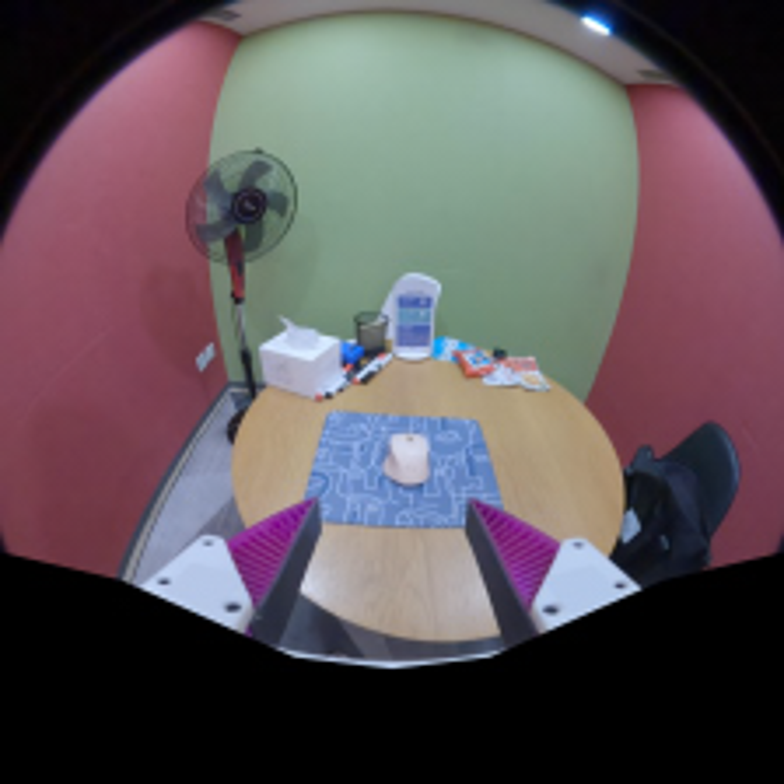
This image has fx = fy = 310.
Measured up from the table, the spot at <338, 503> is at 0cm.
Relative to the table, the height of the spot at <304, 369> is 7cm.
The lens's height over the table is 37cm.
